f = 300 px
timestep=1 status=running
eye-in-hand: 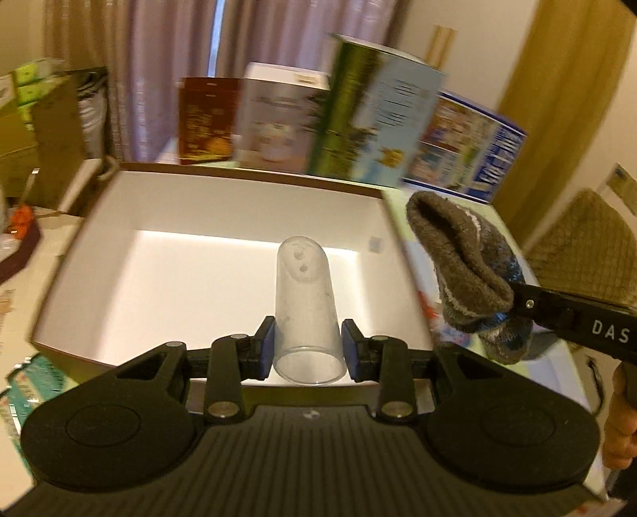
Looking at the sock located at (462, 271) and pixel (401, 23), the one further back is pixel (401, 23).
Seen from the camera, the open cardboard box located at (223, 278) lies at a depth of 37.0 cm.
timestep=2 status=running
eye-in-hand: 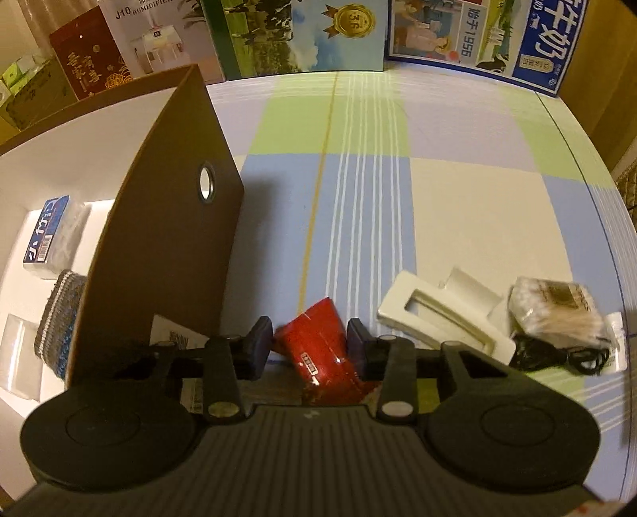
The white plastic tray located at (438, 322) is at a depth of 15.6 cm.
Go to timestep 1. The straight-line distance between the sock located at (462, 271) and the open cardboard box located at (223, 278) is 30.1 cm.
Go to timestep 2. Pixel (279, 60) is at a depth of 30.8 cm.
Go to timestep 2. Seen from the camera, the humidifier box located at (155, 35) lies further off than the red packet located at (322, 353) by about 11.3 cm.
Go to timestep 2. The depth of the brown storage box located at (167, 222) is 12.2 cm.
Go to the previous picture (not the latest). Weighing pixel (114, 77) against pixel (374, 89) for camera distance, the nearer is pixel (374, 89).
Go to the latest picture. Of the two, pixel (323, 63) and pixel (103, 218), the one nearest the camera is pixel (103, 218).
